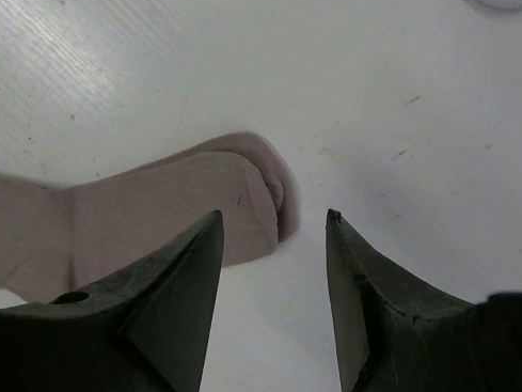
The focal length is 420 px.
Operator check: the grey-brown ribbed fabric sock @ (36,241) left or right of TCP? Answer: left
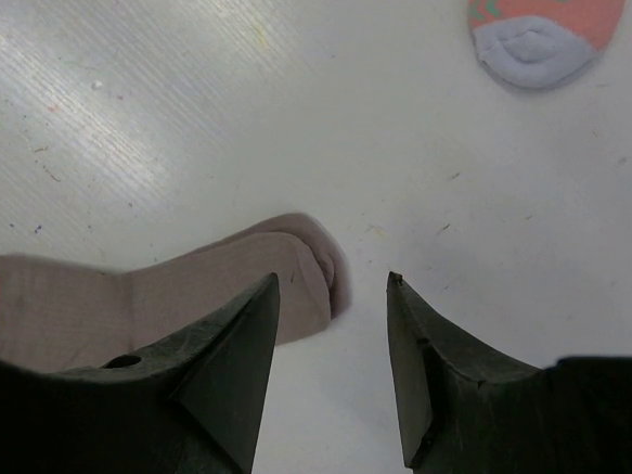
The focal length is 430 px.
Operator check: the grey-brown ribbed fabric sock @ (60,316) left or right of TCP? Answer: left
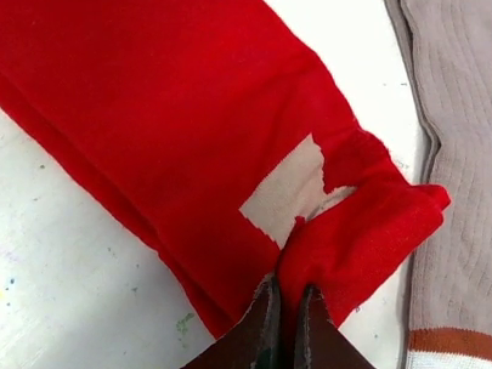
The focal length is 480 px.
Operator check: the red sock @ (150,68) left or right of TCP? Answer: left
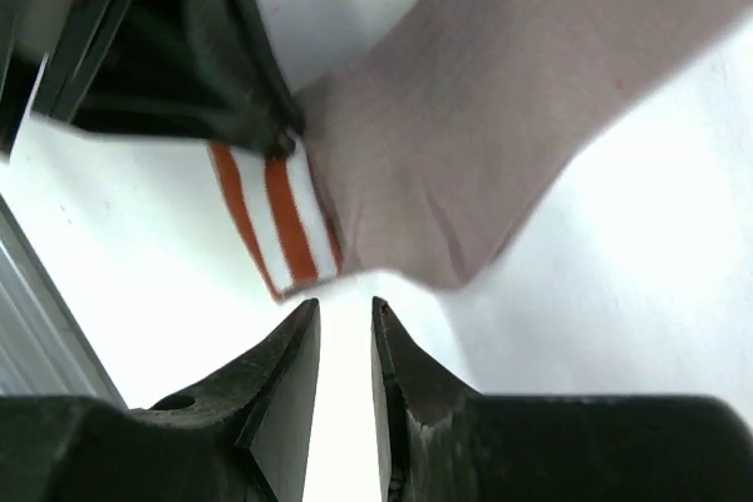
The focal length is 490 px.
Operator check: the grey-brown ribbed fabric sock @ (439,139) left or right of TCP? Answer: right
